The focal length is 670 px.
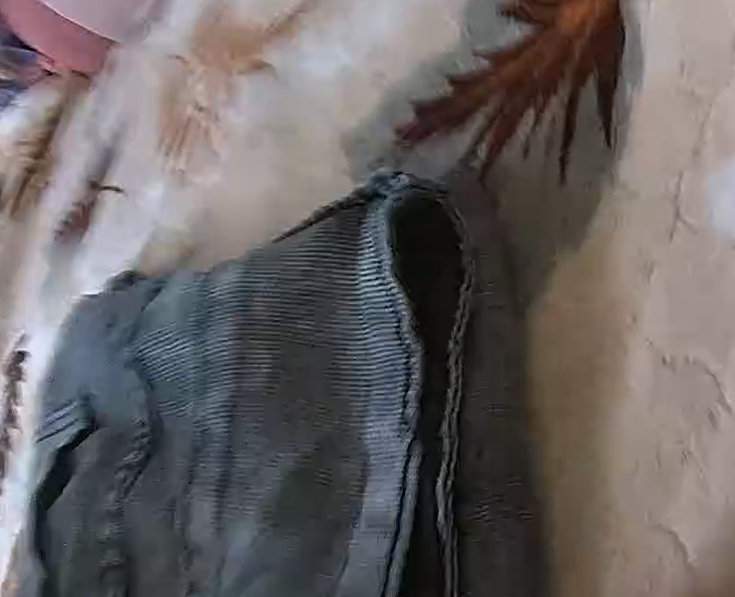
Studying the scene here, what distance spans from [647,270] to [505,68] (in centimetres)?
9.4

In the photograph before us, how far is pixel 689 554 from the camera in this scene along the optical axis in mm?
117

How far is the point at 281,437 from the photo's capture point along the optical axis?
0.158 meters

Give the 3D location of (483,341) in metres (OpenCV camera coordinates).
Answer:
(0.027, 0.010, 0.155)

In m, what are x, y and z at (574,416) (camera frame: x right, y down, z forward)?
(0.048, 0.026, 0.149)

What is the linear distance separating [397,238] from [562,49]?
91mm

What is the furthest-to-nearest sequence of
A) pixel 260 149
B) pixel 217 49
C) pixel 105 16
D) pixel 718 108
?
pixel 105 16 > pixel 217 49 > pixel 260 149 > pixel 718 108

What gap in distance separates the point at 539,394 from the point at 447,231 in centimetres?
4.5

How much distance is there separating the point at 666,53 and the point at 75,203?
0.476 m

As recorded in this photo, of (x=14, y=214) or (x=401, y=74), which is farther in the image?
(x=14, y=214)

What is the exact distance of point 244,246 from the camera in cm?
28.5

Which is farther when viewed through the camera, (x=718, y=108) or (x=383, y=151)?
(x=383, y=151)

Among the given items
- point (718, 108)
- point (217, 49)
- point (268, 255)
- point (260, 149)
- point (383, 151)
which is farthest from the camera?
point (217, 49)

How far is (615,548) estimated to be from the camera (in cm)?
13.0

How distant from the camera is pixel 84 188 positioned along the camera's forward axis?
51.2 cm

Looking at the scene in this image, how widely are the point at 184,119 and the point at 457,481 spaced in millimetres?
324

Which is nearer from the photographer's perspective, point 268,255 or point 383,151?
point 268,255

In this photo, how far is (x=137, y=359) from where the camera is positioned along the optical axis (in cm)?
21.0

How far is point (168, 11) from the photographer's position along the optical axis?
51.6 centimetres

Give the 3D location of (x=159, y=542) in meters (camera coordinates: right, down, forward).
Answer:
(-0.059, 0.067, 0.173)

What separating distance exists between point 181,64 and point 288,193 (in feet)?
0.730

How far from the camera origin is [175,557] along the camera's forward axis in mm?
167

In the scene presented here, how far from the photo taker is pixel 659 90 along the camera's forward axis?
0.161 metres
